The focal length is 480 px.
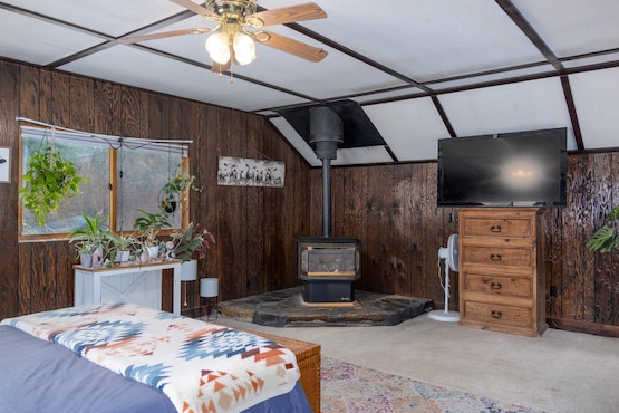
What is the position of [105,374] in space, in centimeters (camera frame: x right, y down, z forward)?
(-69, 57, 163)

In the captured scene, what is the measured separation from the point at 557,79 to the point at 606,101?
1.50 feet

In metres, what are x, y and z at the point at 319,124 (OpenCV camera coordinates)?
(0.11, -0.88, 5.11)

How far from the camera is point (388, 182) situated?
18.9ft

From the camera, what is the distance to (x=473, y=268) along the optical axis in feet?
15.0

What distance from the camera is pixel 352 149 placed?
5741 mm

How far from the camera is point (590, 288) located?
443cm

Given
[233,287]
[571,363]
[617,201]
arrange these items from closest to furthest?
[571,363], [617,201], [233,287]

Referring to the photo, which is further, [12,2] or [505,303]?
[505,303]

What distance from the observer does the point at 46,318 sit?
2.33 metres

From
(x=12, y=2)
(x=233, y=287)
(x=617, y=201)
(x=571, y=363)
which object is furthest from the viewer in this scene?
(x=233, y=287)

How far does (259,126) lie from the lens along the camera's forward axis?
223 inches

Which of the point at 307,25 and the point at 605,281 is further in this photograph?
the point at 605,281

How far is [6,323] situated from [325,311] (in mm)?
2947

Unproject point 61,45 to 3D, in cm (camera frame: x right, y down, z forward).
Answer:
(-170, -111, 330)

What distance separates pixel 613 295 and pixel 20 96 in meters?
5.31

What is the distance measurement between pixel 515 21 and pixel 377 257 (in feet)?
11.8

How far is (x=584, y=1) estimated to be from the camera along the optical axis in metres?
2.47

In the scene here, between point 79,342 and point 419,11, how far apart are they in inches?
91.9

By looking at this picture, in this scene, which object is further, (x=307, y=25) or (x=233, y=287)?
(x=233, y=287)

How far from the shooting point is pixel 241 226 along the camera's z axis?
17.9 ft

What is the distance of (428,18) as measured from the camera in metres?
2.73

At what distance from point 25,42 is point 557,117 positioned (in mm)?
4252
